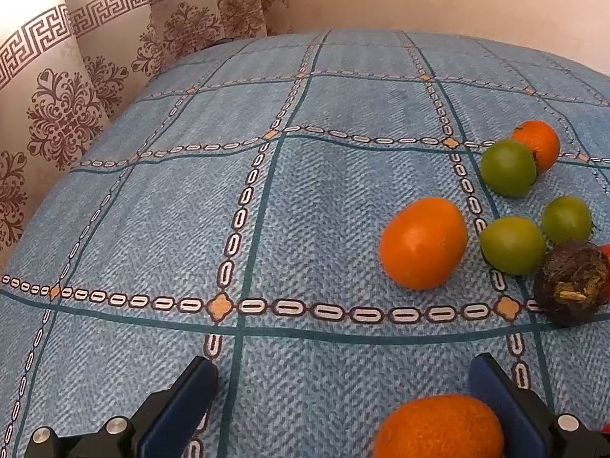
[request] To approach the dark brown fruit at pixel (571, 284) from the side facing the orange fruit at pixel (423, 243), do I come in from the left or right, in the camera view?
[reply] left
[request] Sliding the dark brown fruit at pixel (571, 284) toward the orange fruit at pixel (423, 243)? Push it right or left, as the camera sees it?
[reply] left
